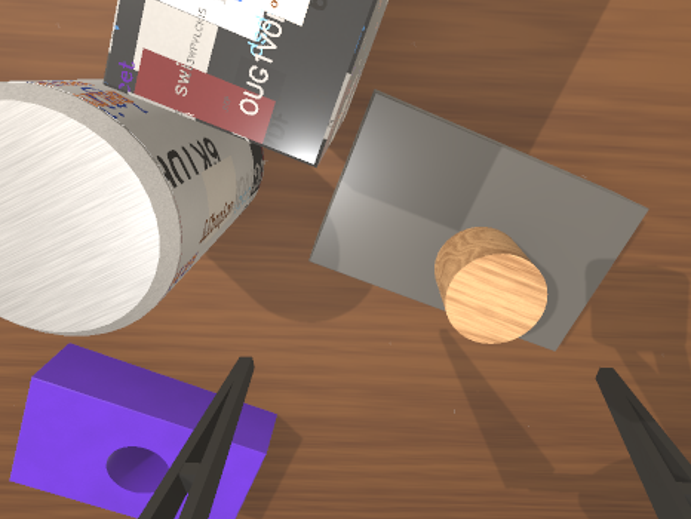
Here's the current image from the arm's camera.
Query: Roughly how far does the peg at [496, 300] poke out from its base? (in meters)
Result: 0.031 metres
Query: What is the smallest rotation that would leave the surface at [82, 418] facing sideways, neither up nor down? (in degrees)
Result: 90°
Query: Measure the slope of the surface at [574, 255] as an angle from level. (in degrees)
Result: 0°
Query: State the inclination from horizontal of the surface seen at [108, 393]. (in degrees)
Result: 89°
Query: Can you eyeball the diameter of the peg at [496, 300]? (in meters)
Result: 0.041 metres
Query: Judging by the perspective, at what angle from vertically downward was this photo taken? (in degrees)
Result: 24°
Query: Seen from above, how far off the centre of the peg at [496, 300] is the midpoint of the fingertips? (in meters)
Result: 0.041 metres
